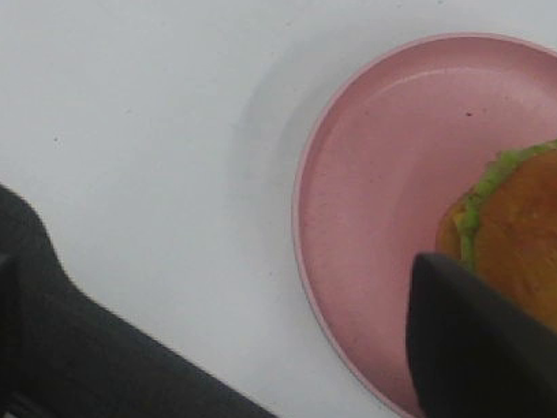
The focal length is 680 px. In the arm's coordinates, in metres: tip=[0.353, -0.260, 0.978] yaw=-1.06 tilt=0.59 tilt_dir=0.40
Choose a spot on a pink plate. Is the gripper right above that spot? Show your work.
Pink plate: pixel (396, 164)
Spot straight below the gripper: (170, 283)
Offset right in the picture ≈ 0.122 m
Offset up in the picture ≈ 0.064 m
Picture right, in the arm's axes = (cos(yaw), sin(yaw)) = (cos(-1.06), sin(-1.06)) = (0.489, -0.872)
Picture up, in the arm's axes = (-sin(yaw), cos(yaw)) = (0.872, 0.489)
Move = offset right × picture right + offset up × picture up = 0.122 × (0.489, -0.872) + 0.064 × (0.872, 0.489) = (0.115, -0.075) m
Goal = tip + move = (0.353, -0.260) + (0.115, -0.075) = (0.468, -0.335) m
Distance to move = √(0.115² + (-0.075)²) = 0.137 m
Lined up (within 0.02 m)? 0.137 ≥ 0.02, so no
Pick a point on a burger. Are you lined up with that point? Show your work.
Burger: pixel (554, 256)
Spot straight below the gripper: (170, 283)
Offset right in the picture ≈ 0.150 m
Offset up in the picture ≈ 0.014 m
Picture right, in the arm's axes = (cos(yaw), sin(yaw)) = (cos(-1.06), sin(-1.06)) = (0.489, -0.872)
Picture up, in the arm's axes = (-sin(yaw), cos(yaw)) = (0.872, 0.489)
Move = offset right × picture right + offset up × picture up = 0.150 × (0.489, -0.872) + 0.014 × (0.872, 0.489) = (0.086, -0.124) m
Goal = tip + move = (0.353, -0.260) + (0.086, -0.124) = (0.439, -0.384) m
Distance to move = √(0.086² + (-0.124)²) = 0.151 m
Lined up (within 0.02 m)? 0.151 ≥ 0.02, so no
